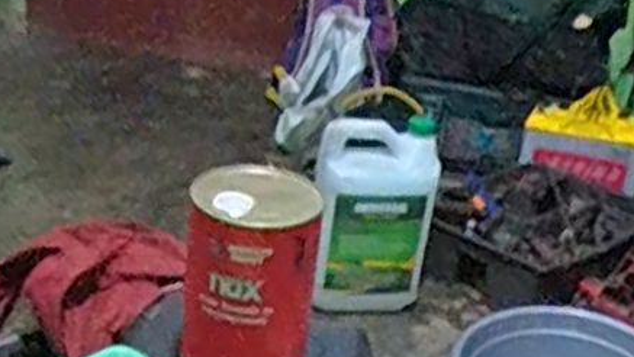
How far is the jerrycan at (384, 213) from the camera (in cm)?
158.7
